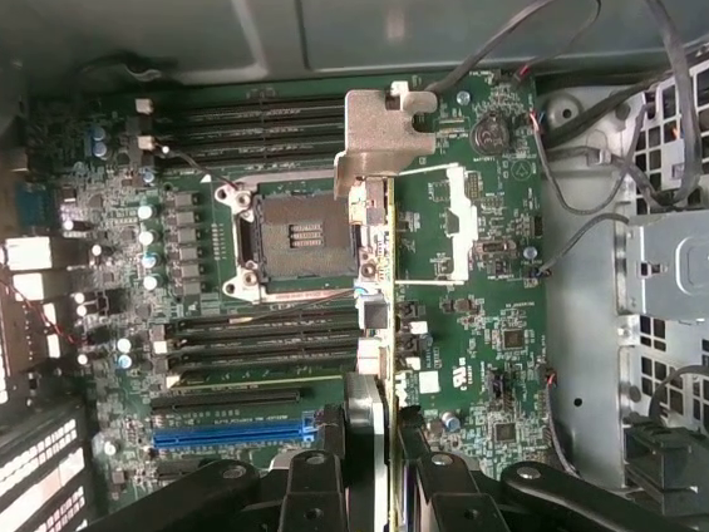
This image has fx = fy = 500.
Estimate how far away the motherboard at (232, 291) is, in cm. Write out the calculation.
Real size ≈ 28.3 cm
Opposite edges: (68, 306), (536, 264)
Apparent size = √((536 - 68)² + (306 - 264)²) = 470 px
Distance from the camera = focal length × real size / apparent size = 500 × 28.3 / 470 = 30.1 cm
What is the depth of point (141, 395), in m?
0.30
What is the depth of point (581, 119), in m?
0.31
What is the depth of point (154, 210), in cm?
29.1
